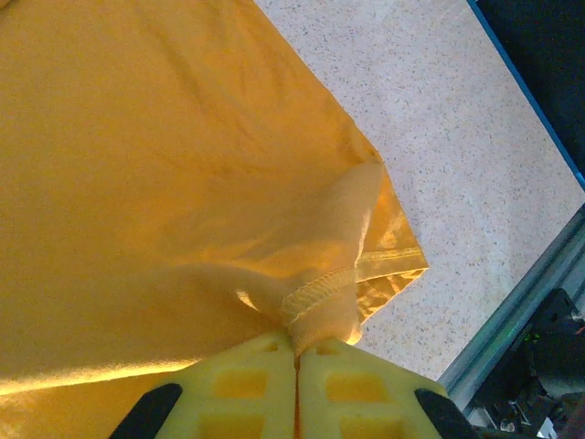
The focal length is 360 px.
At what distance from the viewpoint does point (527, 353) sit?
368 millimetres

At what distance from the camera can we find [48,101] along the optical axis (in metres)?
0.237

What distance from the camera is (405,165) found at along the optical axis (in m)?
0.379

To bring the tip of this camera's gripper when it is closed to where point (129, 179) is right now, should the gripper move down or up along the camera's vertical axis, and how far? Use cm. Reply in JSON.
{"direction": "up", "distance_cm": 6.1}

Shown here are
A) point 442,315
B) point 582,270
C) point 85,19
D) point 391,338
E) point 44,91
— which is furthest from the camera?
point 582,270

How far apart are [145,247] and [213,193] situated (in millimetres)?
63

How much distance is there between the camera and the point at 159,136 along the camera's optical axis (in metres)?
0.261

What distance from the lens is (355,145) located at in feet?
1.035

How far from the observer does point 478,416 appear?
333 mm

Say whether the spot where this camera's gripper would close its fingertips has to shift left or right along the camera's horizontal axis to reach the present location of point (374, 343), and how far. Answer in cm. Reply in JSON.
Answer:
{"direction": "right", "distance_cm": 6.9}

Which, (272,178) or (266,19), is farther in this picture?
(266,19)

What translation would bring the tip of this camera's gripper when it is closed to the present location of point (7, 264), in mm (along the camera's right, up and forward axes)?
(-164, 8, 108)

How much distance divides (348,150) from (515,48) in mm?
416

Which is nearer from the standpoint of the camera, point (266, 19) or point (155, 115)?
point (155, 115)

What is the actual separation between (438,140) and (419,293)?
0.183 m

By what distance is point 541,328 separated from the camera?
15.29 inches

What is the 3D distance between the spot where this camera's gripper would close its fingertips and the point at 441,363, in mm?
293

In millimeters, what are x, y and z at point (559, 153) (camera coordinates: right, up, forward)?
(399, 98, 526)

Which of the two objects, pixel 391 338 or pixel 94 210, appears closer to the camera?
pixel 94 210

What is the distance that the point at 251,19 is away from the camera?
12.61 inches

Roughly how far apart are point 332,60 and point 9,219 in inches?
12.44

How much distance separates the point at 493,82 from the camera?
0.493 meters

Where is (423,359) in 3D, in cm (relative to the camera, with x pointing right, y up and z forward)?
(12.0, -12.9, 32.4)

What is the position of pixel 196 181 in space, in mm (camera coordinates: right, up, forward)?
(-71, 28, 263)

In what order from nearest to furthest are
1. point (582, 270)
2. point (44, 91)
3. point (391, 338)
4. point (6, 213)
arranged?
1. point (6, 213)
2. point (44, 91)
3. point (391, 338)
4. point (582, 270)

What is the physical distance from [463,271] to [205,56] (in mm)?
326

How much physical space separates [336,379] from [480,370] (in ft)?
1.146
